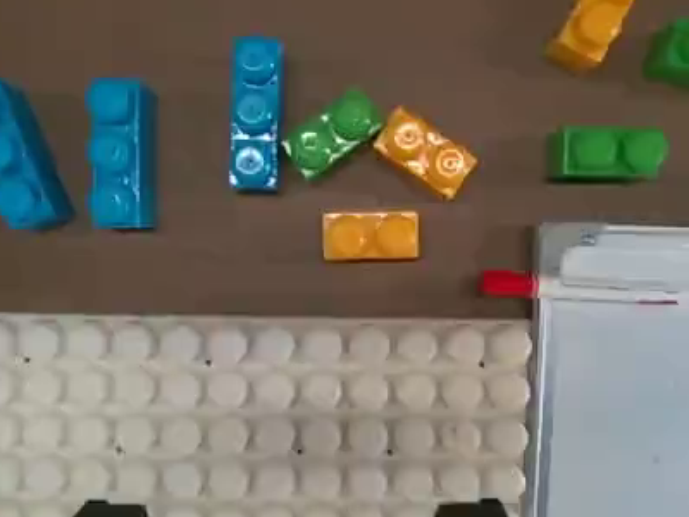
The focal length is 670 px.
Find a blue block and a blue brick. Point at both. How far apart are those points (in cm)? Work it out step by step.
Blue block: at (9, 150), depth ≈ 41.6 cm
Blue brick: at (257, 56), depth ≈ 41.0 cm
Difference across the image ≈ 16.7 cm
Depth difference = 41.6 - 41.0 = 0.6 cm
Distance = √(difference across the image² + depth difference²) = √(16.7² + 0.6²) = 16.7 cm
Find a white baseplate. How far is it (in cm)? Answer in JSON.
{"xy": [288, 448], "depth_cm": 45.1}
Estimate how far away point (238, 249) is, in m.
0.47
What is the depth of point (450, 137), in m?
0.47
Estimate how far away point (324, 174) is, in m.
0.47
